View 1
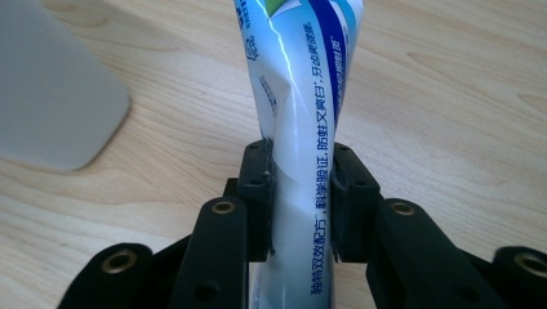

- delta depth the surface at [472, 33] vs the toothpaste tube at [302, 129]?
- About 11.9 cm.
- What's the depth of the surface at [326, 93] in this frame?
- About 7.9 cm.
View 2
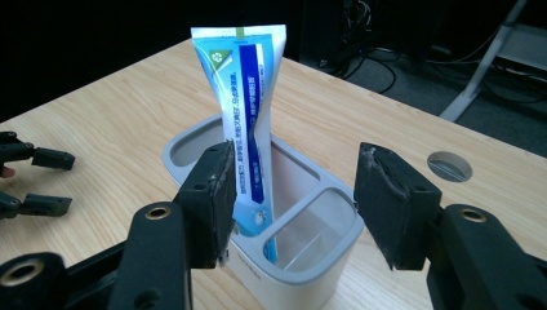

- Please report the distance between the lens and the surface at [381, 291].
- About 24.4 cm.
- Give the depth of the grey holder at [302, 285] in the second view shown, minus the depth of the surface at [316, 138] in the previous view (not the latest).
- 6.3 cm.
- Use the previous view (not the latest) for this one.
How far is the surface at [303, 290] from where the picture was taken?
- About 8.0 cm.
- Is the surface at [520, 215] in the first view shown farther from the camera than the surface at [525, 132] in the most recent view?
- No.
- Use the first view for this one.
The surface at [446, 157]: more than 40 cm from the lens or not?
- No.
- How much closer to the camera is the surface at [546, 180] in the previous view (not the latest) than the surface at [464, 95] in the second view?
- 129.5 cm.
